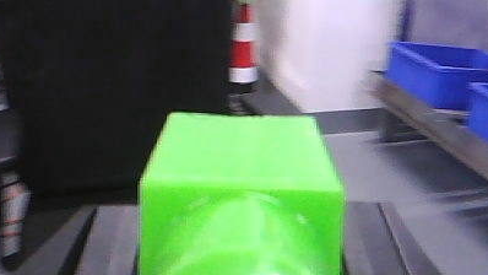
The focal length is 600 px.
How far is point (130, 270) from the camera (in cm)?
9.1
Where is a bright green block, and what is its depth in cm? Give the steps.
Position in the image: (240, 160)
Edge pixels: (139, 252), (342, 252)
Apparent size = 342 - 139 = 203 px
Actual size ≈ 2.9 cm
Distance = focal length · actual size / apparent size = 600 · 2.9 / 203 = 8.6 cm
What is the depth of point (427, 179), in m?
2.417
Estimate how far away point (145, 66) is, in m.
1.400
